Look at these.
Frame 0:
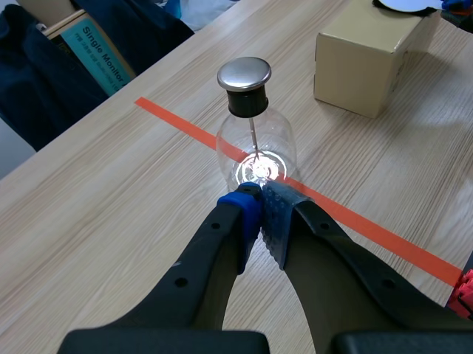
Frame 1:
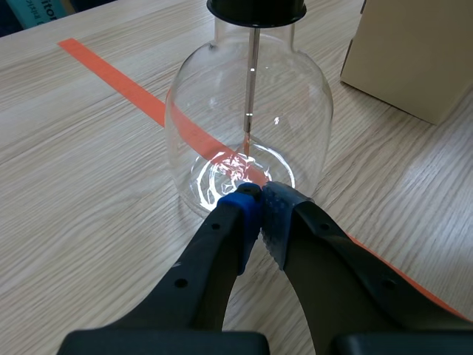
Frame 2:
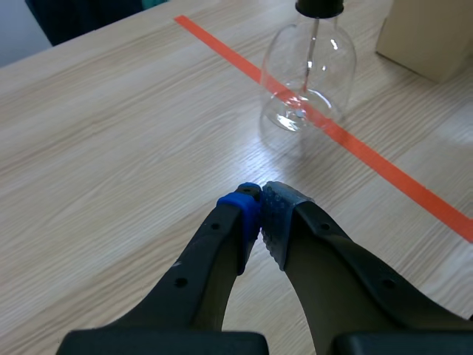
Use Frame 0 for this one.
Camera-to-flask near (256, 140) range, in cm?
30.2
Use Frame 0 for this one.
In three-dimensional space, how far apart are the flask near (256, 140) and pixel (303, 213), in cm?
21.3
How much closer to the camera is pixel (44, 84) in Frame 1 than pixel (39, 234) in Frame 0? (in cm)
11.8
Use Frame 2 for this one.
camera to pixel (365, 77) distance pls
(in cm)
36.4
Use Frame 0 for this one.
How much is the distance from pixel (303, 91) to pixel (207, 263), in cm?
43.1
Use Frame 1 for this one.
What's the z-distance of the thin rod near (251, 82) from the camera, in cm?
12.0
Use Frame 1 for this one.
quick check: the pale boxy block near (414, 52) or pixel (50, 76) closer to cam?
pale boxy block near (414, 52)
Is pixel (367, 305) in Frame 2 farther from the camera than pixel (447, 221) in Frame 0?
no
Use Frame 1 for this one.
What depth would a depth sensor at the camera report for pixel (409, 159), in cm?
22.1
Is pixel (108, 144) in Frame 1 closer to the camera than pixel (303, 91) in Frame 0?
yes
